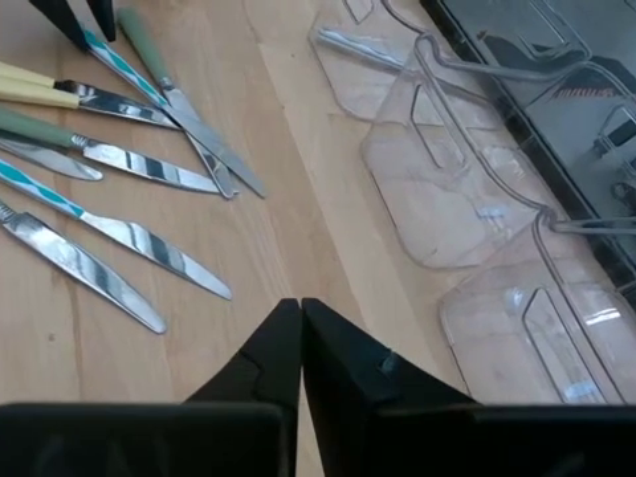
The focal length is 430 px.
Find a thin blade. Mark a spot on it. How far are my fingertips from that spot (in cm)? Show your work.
Where the fingertips would meet: pixel (301, 312), depth ≈ 10.9 cm
Thin blade: pixel (126, 232), depth ≈ 28.2 cm
Ahead = object depth - fingertip depth = 28.2 - 10.9 = 17.3 cm
Right of the fingertips ≈ -9.8 cm
Down from the fingertips ≈ -2.3 cm
Straight-line distance = √(ahead² + right² + down²) = √(17.3² + (-9.8)² + (-2.3)²) = 20.0 cm
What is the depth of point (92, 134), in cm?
31.6
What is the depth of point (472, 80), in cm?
54.8
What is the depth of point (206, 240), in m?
0.30
